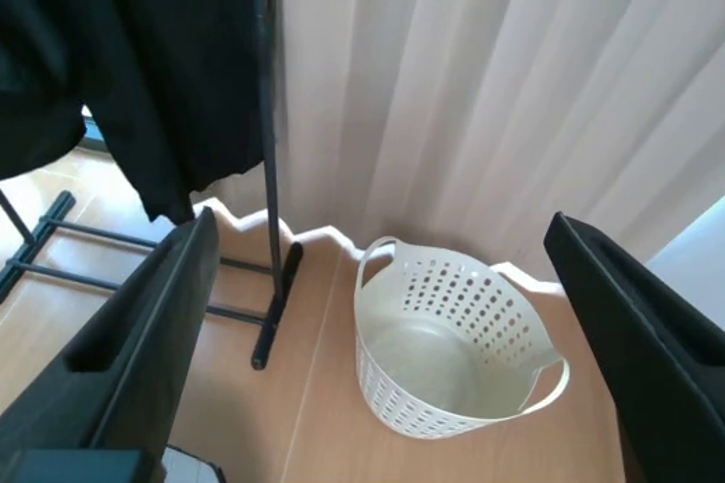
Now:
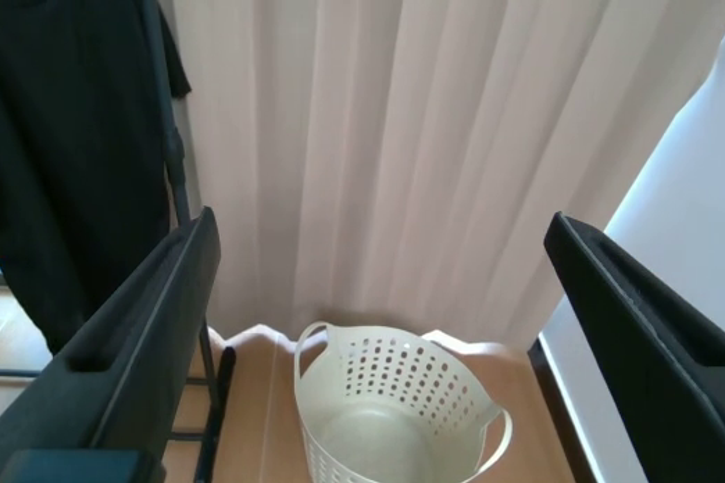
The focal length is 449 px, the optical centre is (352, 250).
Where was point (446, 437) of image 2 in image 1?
[496, 369]
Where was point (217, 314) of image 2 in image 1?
[289, 208]
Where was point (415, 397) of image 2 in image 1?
[473, 325]
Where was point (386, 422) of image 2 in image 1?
[438, 341]
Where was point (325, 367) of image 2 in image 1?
[388, 280]
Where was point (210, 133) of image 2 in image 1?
[304, 18]
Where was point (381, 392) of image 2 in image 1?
[438, 312]
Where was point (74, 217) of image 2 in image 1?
[162, 95]
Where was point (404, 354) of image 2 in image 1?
[470, 282]
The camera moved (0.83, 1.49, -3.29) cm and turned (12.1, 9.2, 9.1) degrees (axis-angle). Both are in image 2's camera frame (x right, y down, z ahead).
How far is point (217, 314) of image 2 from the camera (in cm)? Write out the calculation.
Same point in image 1: (289, 208)
Lens distortion: small
Corrected for the turn = (289, 208) rotated by (-12.1, -9.2, -9.1) degrees = (214, 320)
Disparity in y = 320 - 314 = 6 px, too small to triangulate
Depth by eye ≈ 127.0 cm
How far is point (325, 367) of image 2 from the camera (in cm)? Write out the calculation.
Same point in image 1: (388, 280)
Lens distortion: small
Corrected for the turn = (388, 280) rotated by (-12.1, -9.2, -9.1) degrees = (328, 377)
Disparity in y = 377 - 367 = 10 px
Pixels from centre = 377 - 250 = 127 px
Depth = (focal length × move down - pixels from centre × move ahead) / disparity = (449 × 1.49 - 127 × (-3.29)) / 10 = (669.01 - (-417.83)) / 10 = 1086.84 / 10 = 108.7 cm
